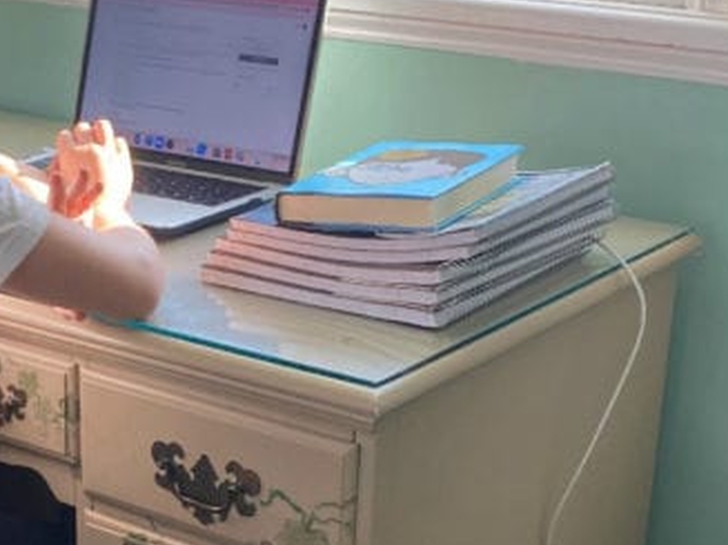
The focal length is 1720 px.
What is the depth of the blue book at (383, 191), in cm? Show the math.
Opposite edges: (287, 187), (505, 185)
True size ≈ 19.0 cm
Size in pixels = √((505 - 287)² + (187 - 185)²) = 218 px
Depth = focal length · true size / size in pixels = 1720 · 19.0 / 218 = 149.9 cm
